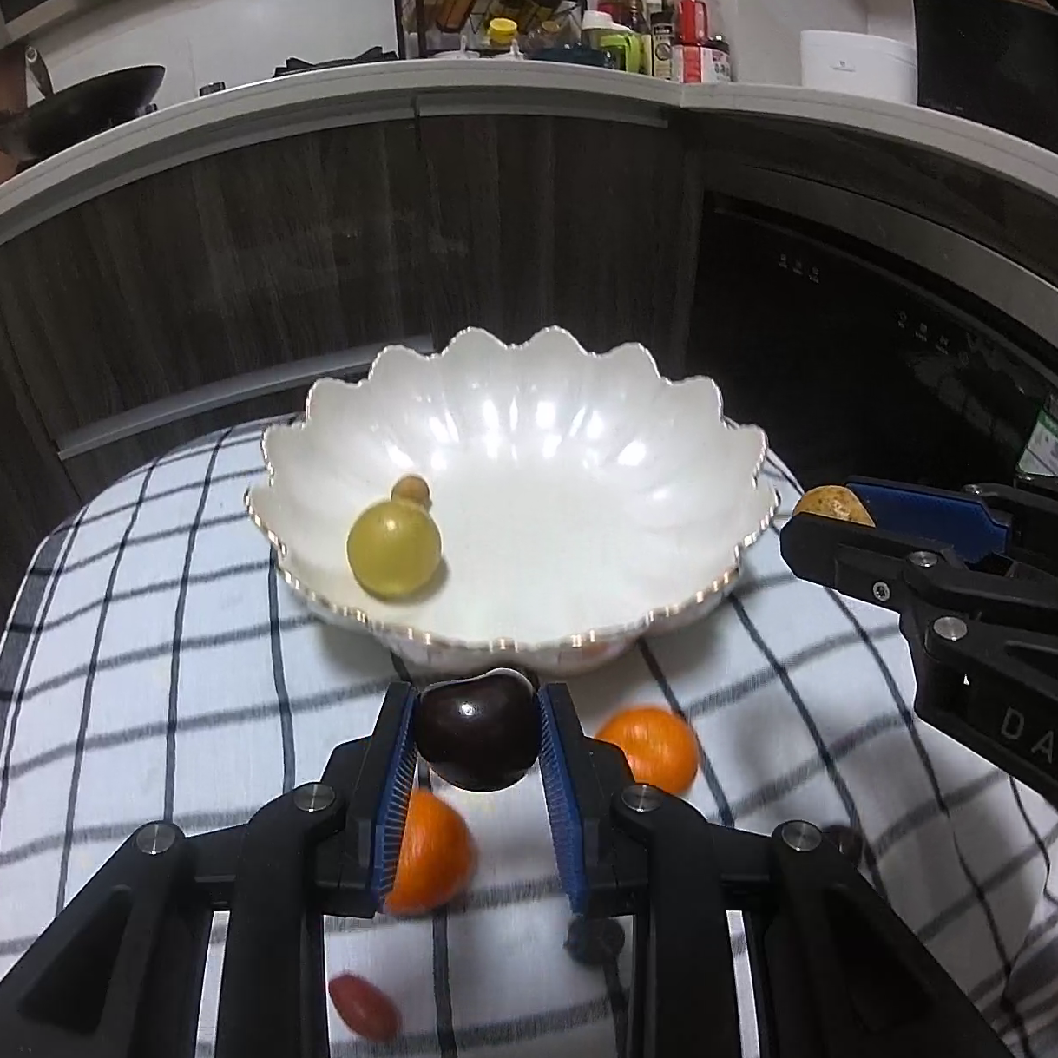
Input: If this photo were flipped left to right, which half would the part of the checked cloth at (161,679) appear in, left or right?
Output: right
Input: I want a half-size crop that includes the part of the checked cloth at (161,679). Which half do I discard, right or left?
Output: right
Input: In the camera's image, would moving the orange fruit at (658,745) straight to the right head it toward the yellow-green round fruit at (393,542)?
Output: no
Input: If a strip of tape covers one side edge of the picture far enough to hide the orange fruit at (658,745) but not the yellow-green round fruit at (393,542), which edge is it on: right or left?
Output: right
